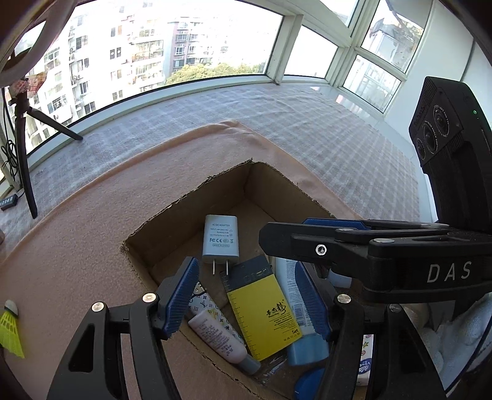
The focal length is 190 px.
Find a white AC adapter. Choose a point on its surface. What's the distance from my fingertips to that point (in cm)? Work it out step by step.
Where the fingertips would meet: pixel (246, 259), depth ≈ 13.1 cm
White AC adapter: pixel (220, 238), depth ≈ 18.2 cm
Ahead = object depth − fingertip depth = 18.2 − 13.1 = 5.1 cm
Right of the fingertips ≈ -2.6 cm
Down from the fingertips ≈ -0.7 cm
Total distance = √(ahead² + right² + down²) = √(5.1² + (-2.6)² + (-0.7)²) = 5.8 cm
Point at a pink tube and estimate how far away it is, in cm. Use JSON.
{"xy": [218, 338], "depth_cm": 12.4}
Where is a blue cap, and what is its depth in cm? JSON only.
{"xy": [308, 350], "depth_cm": 12.8}
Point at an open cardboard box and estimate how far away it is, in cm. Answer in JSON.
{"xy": [184, 197], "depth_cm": 15.9}
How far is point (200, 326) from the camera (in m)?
0.127
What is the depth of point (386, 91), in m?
0.836
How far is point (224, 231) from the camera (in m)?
0.187
